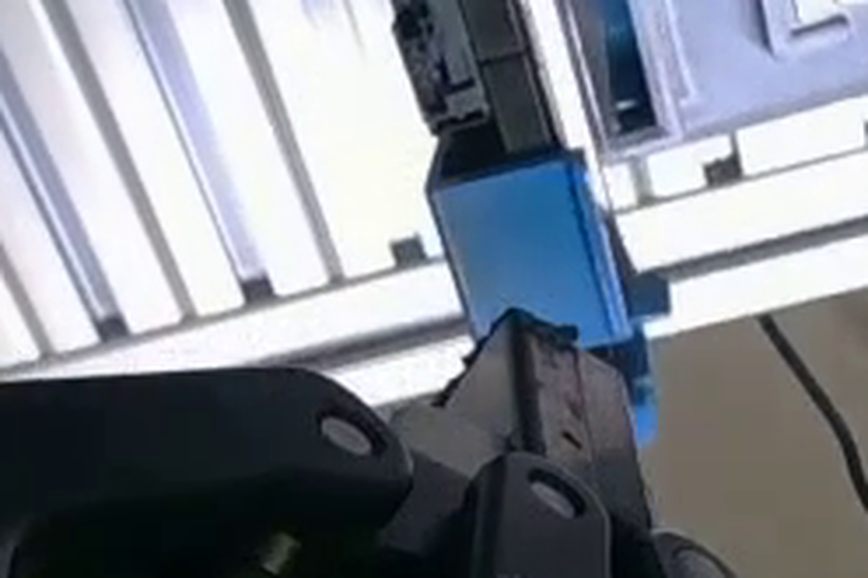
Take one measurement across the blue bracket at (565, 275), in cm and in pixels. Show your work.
Physical size ~ 2.2 cm
Endpoints: (478, 333), (619, 240)
Apparent size = sqrt((619 - 478)**2 + (333 - 240)**2) = 169 px
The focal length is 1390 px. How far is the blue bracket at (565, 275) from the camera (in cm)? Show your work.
Depth = focal length * physical size / apparent size = 1390 * 2.2 / 169 = 18.1 cm
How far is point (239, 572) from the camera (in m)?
0.106
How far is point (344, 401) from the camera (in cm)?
11.7
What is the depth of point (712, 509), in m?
1.413
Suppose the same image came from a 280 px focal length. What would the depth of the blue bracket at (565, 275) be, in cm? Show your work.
Depth = focal length * physical size / apparent size = 280 * 2.2 / 169 = 3.6 cm
